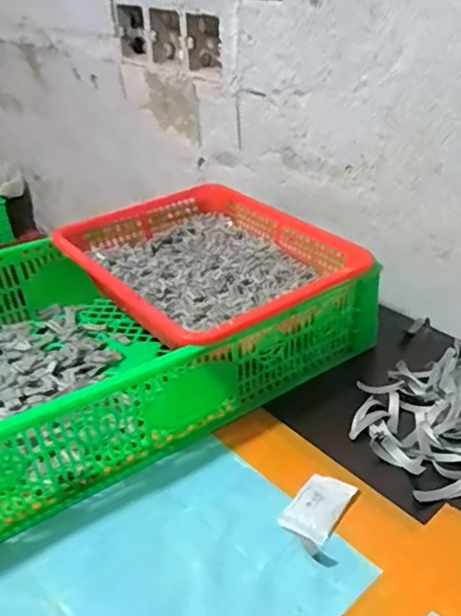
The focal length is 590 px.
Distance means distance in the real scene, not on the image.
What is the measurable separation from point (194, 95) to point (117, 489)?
0.61 m

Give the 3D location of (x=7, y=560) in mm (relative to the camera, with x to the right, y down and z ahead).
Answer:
(-158, 182, 433)

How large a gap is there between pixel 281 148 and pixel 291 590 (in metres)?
0.57

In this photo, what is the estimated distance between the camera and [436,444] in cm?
49.8

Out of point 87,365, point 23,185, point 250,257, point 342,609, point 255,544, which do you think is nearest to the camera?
point 342,609

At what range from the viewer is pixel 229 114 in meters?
0.84

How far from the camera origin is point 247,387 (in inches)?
22.15

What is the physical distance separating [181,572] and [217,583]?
1.12 inches

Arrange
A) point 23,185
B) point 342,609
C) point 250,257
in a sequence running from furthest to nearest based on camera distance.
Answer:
point 23,185 → point 250,257 → point 342,609

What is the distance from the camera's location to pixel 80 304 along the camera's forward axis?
71.4 centimetres

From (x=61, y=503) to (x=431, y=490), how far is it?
0.980 ft

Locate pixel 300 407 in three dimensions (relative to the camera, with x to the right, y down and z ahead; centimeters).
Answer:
(6.9, 9.8, 56.2)

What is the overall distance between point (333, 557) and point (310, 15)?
1.880 feet

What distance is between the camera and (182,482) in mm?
485

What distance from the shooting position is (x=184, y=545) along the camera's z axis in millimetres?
430

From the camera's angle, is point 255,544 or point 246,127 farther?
point 246,127

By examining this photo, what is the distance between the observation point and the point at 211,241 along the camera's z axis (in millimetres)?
721

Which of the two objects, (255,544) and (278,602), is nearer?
(278,602)

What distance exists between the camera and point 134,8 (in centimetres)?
93.6

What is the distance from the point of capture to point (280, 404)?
56.6 cm

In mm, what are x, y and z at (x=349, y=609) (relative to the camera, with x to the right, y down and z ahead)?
(80, 203, 370)

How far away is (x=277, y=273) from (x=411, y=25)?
0.914 feet

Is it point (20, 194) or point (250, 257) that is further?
point (20, 194)
